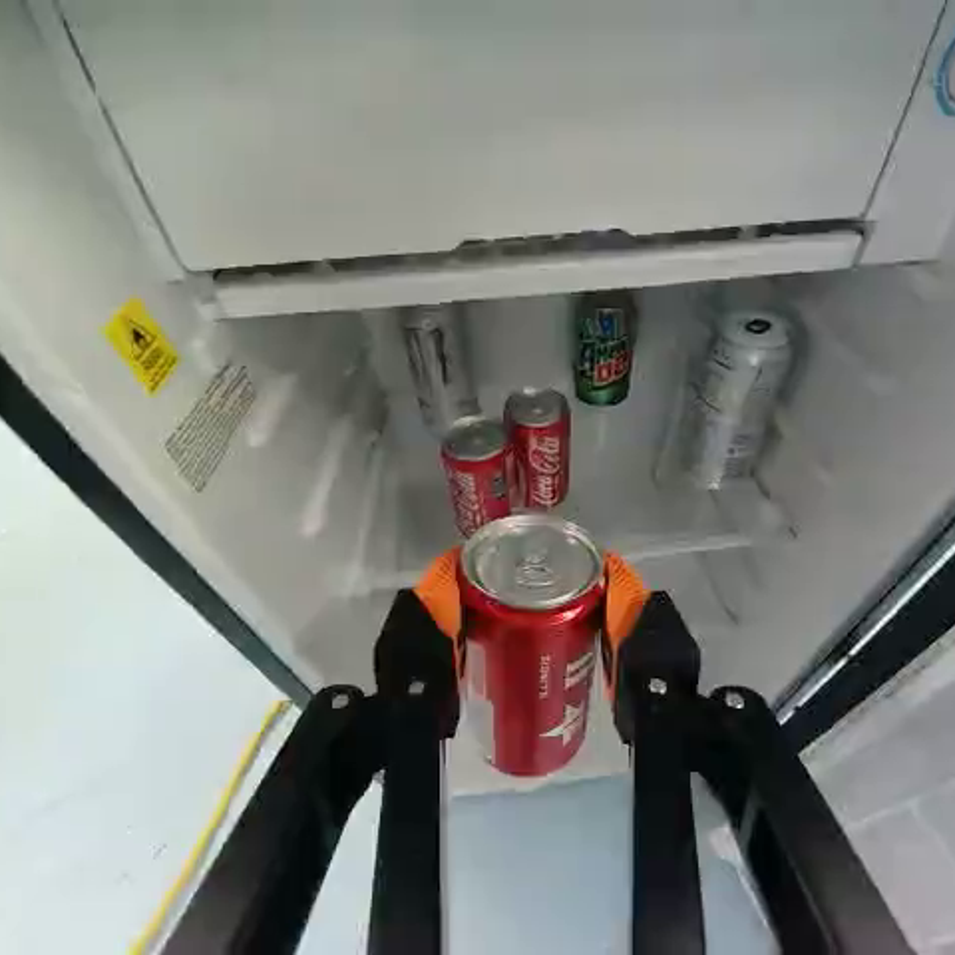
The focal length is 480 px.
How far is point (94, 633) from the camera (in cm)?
80.6
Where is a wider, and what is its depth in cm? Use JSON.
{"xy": [743, 396], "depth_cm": 38.6}
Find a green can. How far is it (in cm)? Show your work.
Position in the image: (603, 351)
Edges: (574, 347), (634, 349)
Size in pixels = √((634 - 574)² + (349 - 347)²) = 60 px
True size ≈ 6.5 cm
Depth = focal length × true size / size in pixels = 480 × 6.5 / 60 = 52.0 cm
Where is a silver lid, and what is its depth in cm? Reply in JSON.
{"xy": [534, 564], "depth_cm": 17.2}
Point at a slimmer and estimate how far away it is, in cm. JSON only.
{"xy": [438, 369], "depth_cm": 47.0}
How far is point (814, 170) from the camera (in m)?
0.218
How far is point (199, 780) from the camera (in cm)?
64.8
